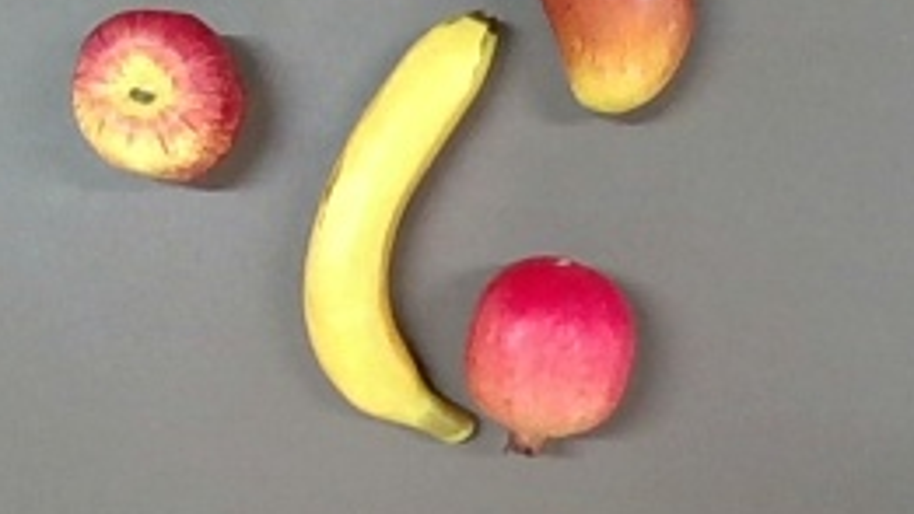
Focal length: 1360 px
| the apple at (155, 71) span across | 7.0 centimeters |
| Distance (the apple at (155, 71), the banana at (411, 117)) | 10.9 centimeters |
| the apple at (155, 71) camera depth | 56.9 centimeters |
